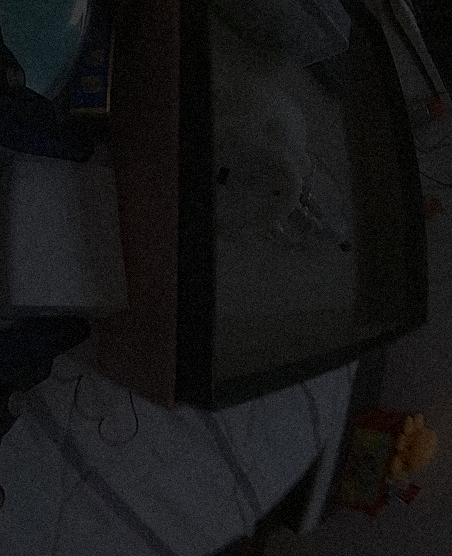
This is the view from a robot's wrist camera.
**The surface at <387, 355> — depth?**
~1.185 m

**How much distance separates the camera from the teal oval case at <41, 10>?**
~0.080 m

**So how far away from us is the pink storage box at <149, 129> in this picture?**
~0.105 m

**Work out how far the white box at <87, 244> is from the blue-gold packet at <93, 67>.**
~0.069 m

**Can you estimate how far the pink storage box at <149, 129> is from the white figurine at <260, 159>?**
~0.038 m

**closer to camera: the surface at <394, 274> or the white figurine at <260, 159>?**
the white figurine at <260, 159>

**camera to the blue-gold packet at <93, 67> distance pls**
~0.108 m

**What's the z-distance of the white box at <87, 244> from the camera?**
~0.102 m

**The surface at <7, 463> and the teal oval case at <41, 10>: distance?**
~0.160 m

